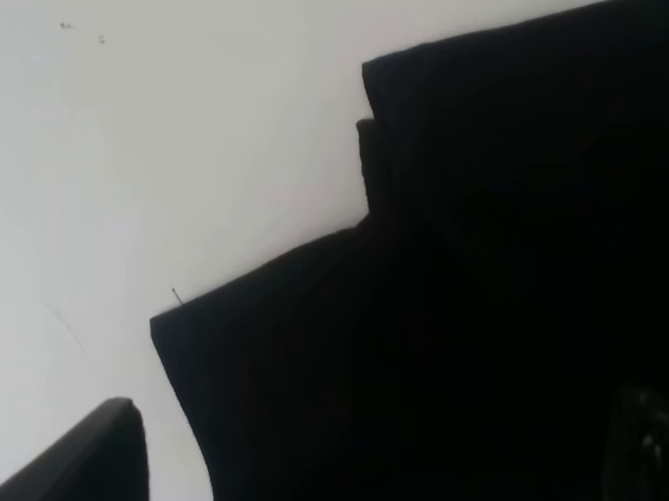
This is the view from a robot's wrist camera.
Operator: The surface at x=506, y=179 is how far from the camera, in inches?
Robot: It's roughly 7.4 in from the lens.
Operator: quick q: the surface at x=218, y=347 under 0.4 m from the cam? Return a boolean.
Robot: true
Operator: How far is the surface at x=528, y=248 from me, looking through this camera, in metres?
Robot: The depth is 0.189 m.
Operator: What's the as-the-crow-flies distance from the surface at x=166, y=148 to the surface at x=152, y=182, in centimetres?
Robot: ~1.0 cm
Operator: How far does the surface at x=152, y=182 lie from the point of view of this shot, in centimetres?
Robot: Depth: 19.4 cm.
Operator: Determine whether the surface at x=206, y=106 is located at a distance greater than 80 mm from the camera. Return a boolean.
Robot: true
